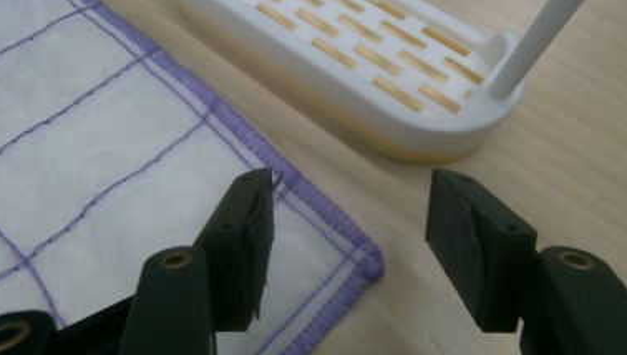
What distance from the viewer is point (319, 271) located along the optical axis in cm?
12.4

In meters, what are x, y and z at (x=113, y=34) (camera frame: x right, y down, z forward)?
(-0.093, -0.066, 0.166)

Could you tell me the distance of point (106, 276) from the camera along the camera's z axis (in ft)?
0.402

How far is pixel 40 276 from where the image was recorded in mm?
122

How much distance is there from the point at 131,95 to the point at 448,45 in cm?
13.5

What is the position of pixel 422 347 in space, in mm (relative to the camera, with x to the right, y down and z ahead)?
(35, 54, 115)

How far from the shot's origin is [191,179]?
5.38 inches

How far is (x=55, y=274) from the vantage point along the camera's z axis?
0.402 feet

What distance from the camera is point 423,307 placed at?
0.119 meters

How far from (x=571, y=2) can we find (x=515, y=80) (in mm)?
29

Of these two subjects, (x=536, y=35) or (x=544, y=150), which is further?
(x=544, y=150)

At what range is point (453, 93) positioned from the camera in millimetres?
139

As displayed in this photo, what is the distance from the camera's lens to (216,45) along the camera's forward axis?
163 mm

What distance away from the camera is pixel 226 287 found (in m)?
0.071

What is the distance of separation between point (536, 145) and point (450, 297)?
0.241ft

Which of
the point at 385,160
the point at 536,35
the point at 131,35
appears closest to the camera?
the point at 536,35

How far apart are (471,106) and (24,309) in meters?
0.162

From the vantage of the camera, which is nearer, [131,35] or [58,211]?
[58,211]

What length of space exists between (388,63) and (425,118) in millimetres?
37

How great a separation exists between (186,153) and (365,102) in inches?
2.82

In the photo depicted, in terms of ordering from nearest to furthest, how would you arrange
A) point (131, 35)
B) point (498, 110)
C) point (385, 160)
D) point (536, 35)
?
point (536, 35) → point (498, 110) → point (385, 160) → point (131, 35)

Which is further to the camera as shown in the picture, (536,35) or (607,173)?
(607,173)

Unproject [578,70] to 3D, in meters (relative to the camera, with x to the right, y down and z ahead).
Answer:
(0.120, -0.048, 0.160)
